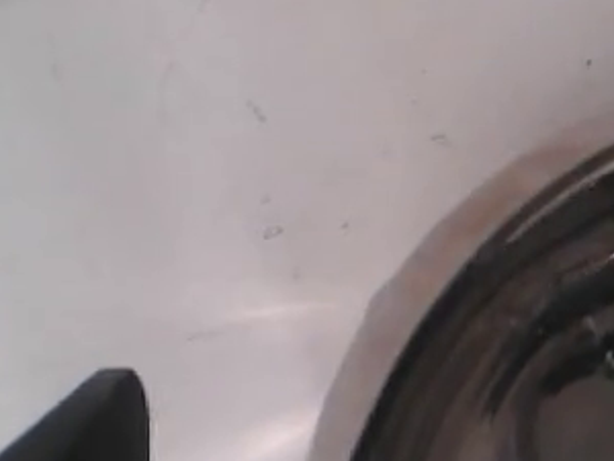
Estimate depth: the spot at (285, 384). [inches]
Maybe 6.7 in.
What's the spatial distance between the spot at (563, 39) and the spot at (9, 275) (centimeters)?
It's about 10.0 cm.
